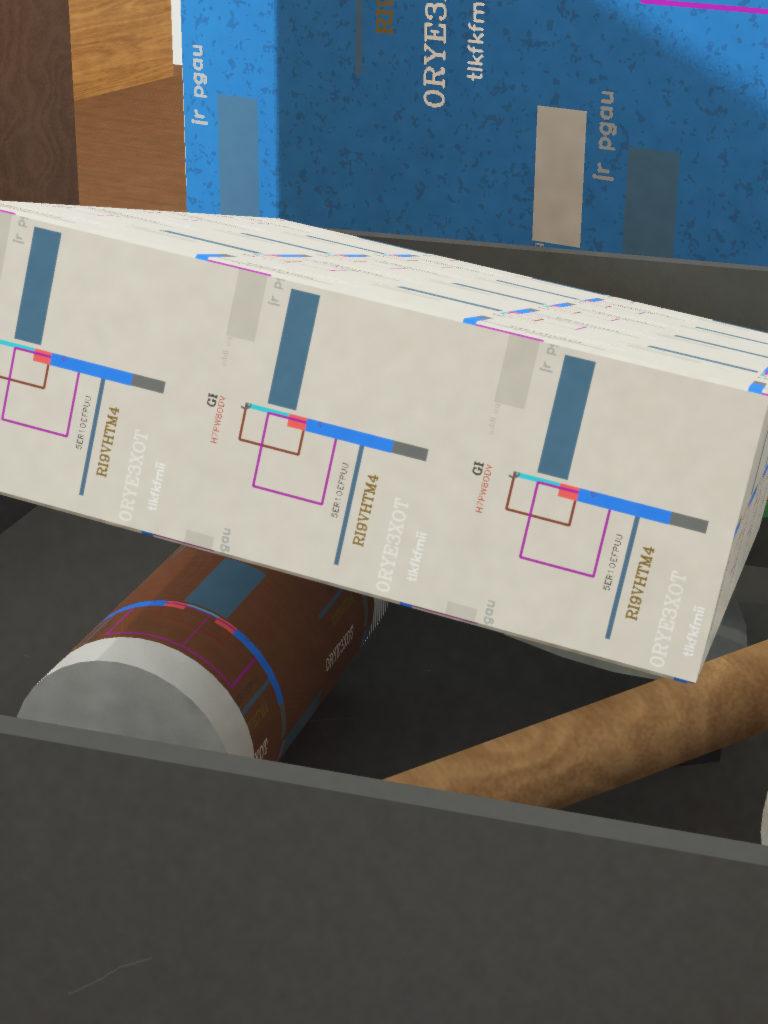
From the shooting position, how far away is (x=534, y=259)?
71.2 cm

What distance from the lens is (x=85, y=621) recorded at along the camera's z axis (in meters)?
0.68

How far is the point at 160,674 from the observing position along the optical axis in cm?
50.4

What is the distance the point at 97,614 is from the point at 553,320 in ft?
1.06

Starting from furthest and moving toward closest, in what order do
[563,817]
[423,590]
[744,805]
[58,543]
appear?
1. [58,543]
2. [744,805]
3. [423,590]
4. [563,817]

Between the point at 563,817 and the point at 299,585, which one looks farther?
the point at 299,585

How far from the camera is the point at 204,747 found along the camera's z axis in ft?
1.66

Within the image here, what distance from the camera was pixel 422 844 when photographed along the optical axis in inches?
13.66

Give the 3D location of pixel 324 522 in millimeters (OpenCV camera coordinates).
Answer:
(-12, 2, 370)

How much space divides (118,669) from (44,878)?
0.435 ft

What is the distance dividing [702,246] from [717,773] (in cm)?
43.6

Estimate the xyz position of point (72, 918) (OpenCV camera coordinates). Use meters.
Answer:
(-0.063, 0.082, 0.379)

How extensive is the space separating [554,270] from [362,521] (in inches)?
14.26

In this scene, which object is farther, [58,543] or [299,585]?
[58,543]

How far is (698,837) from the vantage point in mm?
335

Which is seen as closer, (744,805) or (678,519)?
(678,519)

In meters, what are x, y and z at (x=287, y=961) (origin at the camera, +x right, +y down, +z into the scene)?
(-0.019, 0.087, 0.367)

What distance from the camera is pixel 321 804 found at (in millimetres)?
351

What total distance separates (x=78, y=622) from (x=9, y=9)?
15.60 inches

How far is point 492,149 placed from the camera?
1.00 meters

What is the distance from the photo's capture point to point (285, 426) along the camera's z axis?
369 millimetres

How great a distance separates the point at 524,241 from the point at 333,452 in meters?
0.67

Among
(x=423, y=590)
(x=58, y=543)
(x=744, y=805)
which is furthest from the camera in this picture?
(x=58, y=543)
